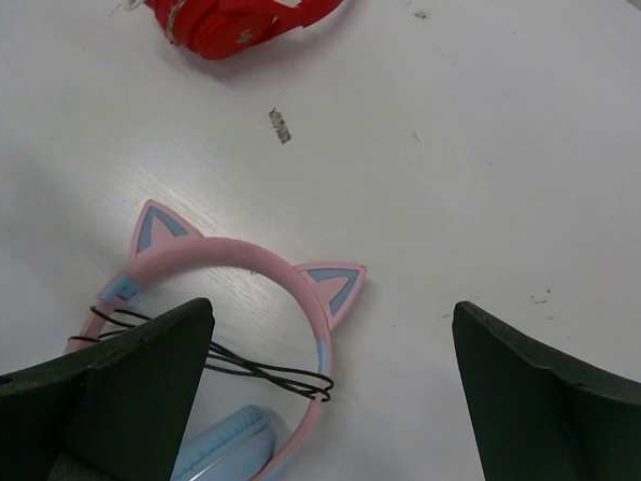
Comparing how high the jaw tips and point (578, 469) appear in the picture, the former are higher.
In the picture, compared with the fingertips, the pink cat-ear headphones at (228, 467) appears lower.
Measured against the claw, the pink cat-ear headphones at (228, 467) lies left.
